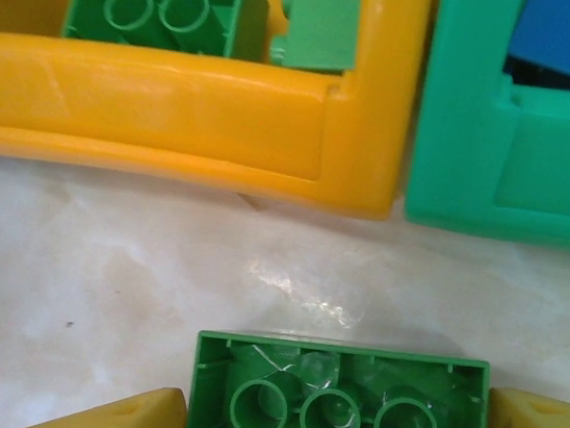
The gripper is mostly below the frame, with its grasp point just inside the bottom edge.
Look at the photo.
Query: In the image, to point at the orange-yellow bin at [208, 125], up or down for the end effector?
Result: Up.
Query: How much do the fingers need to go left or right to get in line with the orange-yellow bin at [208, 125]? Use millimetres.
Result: 26 millimetres left.
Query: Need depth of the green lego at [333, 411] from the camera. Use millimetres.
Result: About 99 millimetres.
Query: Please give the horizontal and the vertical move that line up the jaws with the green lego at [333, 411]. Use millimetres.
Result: 1 millimetre left / 5 millimetres down.
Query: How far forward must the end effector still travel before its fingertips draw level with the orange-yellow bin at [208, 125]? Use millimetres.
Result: About 20 millimetres.
